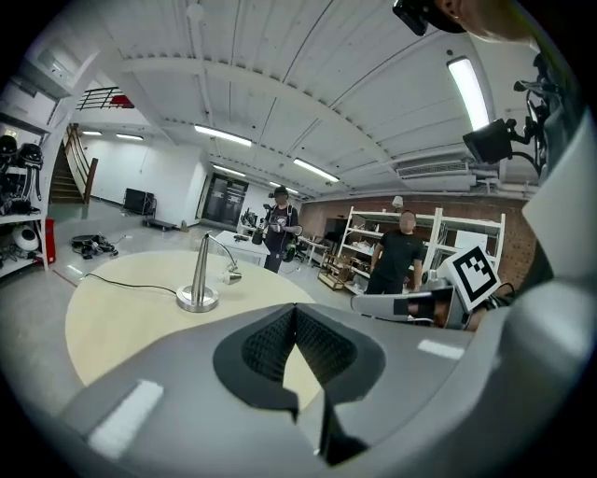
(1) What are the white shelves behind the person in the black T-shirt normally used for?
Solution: They are used for storing and holding things.
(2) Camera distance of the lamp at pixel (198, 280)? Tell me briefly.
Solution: 0.41 meters or so.
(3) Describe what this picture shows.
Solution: A fisheye view over a gripper's dark jaws shows a pale round table holding a shiny metal stand, in a workshop-like room where two people are standing in the background.
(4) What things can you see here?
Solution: There is a gripper, a round table with a silver stand on it, two standing people, shelves, a staircase and ceiling lights.
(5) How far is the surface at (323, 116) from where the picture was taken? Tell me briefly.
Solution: Around 1.63 meters.
